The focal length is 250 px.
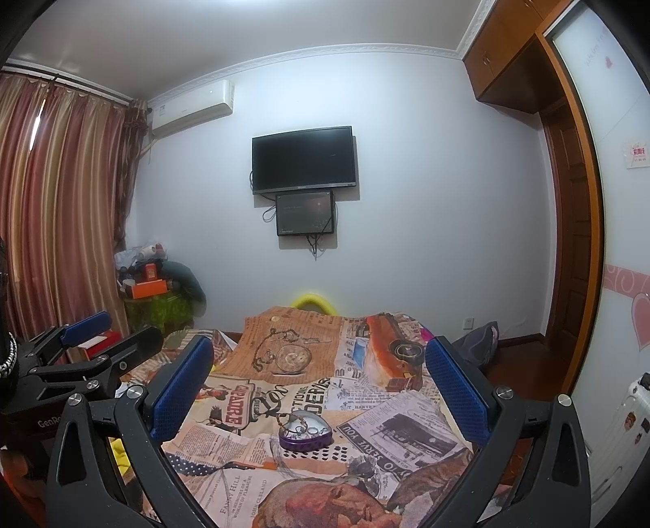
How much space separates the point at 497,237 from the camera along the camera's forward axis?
1.52 metres

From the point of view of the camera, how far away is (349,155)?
5.080ft

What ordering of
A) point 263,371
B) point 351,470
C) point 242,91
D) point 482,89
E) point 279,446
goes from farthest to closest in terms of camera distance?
point 242,91
point 482,89
point 263,371
point 279,446
point 351,470

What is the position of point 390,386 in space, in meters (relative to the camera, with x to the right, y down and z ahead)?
(0.234, 0.379, 0.719)

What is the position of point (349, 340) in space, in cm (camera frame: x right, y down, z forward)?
(12.6, 28.4, 95.8)

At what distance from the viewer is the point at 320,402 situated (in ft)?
1.74

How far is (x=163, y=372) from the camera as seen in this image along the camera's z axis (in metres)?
0.08

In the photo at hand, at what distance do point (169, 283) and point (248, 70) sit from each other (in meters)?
1.89

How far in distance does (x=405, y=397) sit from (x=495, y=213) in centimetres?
164.6

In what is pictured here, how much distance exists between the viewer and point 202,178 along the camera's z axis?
1.80 metres

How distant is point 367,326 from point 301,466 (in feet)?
2.58

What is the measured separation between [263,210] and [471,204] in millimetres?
1518

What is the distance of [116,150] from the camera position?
1.52 meters

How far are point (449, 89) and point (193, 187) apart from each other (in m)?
2.23

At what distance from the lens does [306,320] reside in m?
1.10

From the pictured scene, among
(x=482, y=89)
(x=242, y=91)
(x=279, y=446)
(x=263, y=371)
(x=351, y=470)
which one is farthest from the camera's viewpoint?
(x=242, y=91)

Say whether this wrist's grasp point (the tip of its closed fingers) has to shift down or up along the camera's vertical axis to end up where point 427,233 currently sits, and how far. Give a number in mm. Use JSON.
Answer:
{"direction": "up", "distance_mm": 282}

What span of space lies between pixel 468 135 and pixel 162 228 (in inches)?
103.93

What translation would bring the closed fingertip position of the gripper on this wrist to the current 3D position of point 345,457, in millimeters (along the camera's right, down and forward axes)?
(50, 302, 227)

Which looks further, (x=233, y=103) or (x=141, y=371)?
(x=233, y=103)

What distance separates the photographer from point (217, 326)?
6.440 feet

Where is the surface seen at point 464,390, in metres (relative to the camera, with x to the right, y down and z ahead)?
(0.059, 0.049, 0.080)

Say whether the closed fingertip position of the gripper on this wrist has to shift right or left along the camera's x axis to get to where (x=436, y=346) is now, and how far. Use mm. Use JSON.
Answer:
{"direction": "right", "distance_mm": 57}

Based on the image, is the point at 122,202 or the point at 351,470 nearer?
the point at 351,470

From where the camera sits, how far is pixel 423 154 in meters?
1.53

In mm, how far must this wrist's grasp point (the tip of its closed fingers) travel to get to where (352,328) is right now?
997
